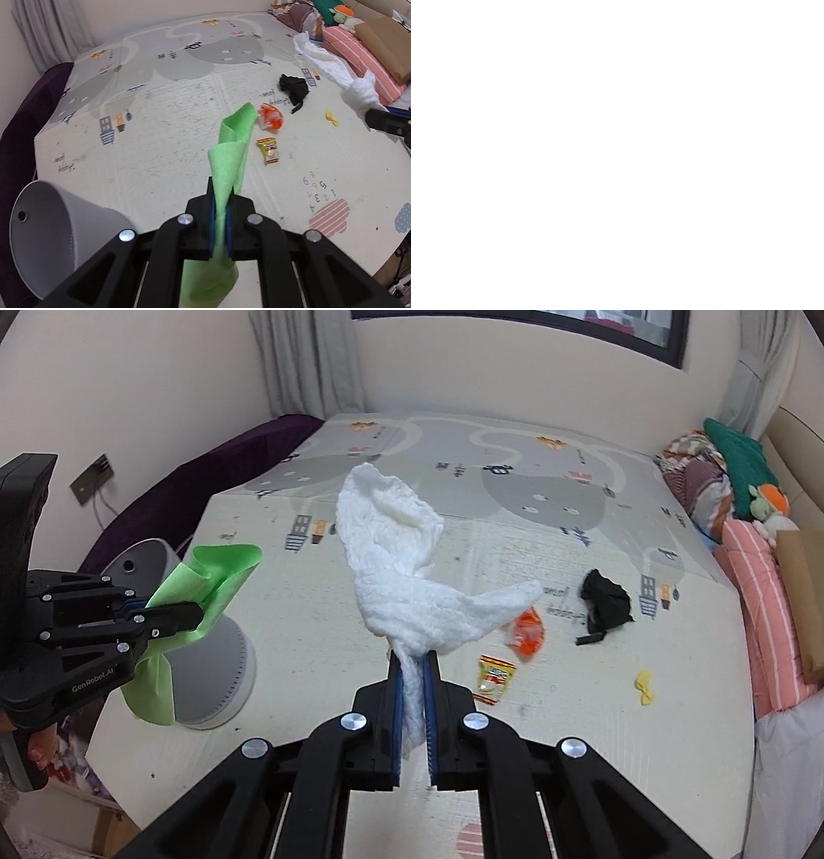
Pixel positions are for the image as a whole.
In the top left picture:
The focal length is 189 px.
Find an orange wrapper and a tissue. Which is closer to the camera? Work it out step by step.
Orange wrapper: pixel (269, 116), depth ≈ 57.7 cm
Tissue: pixel (325, 63), depth ≈ 14.5 cm
Comparison: 14.5 < 57.7
Answer: tissue
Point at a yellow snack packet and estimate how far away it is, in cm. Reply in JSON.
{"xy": [269, 149], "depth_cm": 54.6}
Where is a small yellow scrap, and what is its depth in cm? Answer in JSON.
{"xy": [332, 117], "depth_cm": 63.9}
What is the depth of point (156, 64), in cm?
81.3
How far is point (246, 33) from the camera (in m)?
1.008
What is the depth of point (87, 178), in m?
0.484
